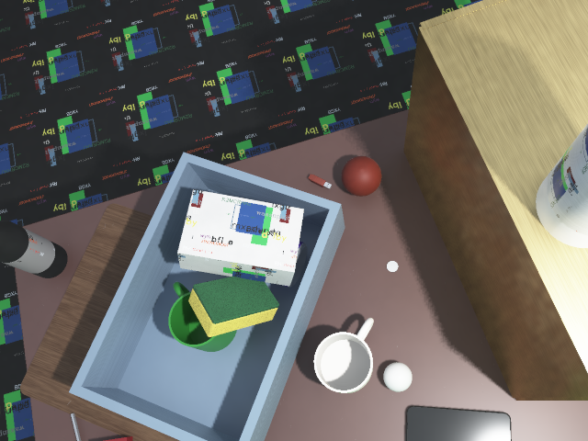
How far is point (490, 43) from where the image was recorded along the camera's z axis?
63.1 cm

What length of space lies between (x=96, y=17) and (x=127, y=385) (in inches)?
59.12

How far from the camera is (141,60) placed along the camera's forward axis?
1917 millimetres

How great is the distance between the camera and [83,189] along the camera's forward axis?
179.9 centimetres

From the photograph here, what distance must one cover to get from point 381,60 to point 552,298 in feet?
4.559

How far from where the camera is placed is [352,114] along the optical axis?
69.16 inches

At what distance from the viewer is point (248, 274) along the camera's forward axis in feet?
2.684

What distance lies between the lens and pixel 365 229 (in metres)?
0.941

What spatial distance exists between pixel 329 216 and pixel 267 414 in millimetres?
297

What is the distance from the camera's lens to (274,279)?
82.5cm

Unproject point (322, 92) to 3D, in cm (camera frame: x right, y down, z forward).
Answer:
(9.2, -40.4, 179.3)

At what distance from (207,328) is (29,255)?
1.060 ft

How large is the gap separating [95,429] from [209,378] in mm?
193

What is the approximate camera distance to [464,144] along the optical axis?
25.05 inches

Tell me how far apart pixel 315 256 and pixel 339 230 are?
99mm

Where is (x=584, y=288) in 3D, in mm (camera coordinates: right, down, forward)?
(282, 66, 539)

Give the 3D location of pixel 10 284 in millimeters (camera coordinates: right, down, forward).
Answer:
(-838, 189, 1735)

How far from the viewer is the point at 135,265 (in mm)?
844
